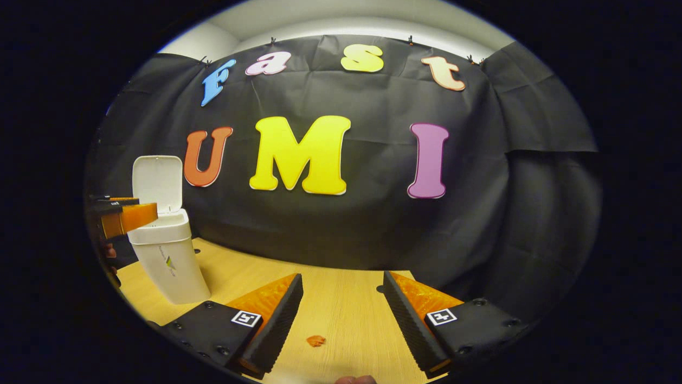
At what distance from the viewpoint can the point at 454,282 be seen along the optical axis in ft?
1.913

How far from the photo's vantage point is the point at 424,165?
54.8 cm

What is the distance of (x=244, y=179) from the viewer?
59.1 centimetres

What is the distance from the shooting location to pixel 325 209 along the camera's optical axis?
0.579 meters

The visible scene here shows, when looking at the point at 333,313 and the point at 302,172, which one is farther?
the point at 302,172

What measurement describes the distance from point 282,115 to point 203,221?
2.065 feet

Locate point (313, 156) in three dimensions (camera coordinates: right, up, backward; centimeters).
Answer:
(-9.4, 13.7, -56.9)

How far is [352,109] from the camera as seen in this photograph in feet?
1.888

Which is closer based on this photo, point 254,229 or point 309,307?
point 309,307

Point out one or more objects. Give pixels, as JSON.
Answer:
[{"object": "bin", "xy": [172, 258]}]

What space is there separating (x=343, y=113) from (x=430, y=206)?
49.1 cm

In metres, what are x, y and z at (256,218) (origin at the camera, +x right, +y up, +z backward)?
(-0.324, -0.110, -0.600)

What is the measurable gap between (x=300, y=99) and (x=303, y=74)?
179 mm

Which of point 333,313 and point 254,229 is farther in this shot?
point 254,229

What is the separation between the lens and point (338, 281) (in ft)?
1.811

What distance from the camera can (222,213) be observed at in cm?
60.1

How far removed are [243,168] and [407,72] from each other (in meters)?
0.879

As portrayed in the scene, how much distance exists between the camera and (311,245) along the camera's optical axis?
2.013 feet
